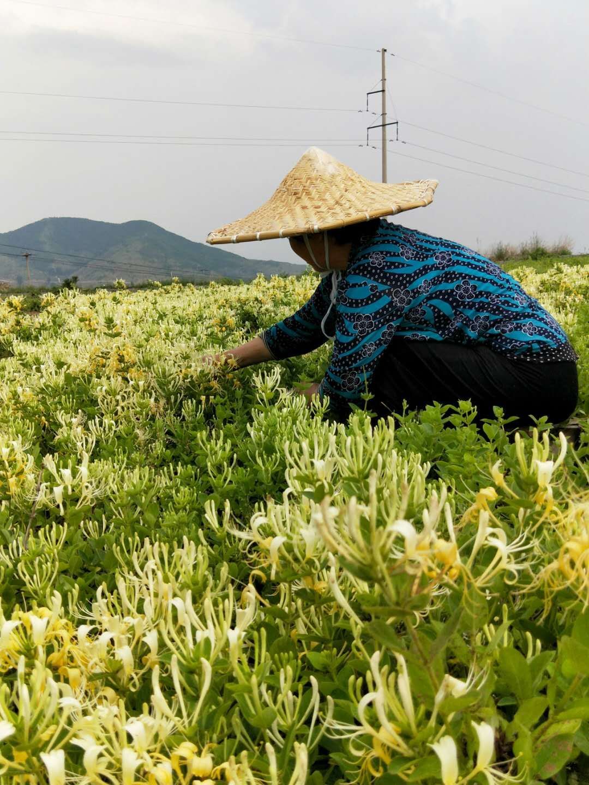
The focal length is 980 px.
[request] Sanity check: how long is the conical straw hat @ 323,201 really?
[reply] approximately 0.50 m
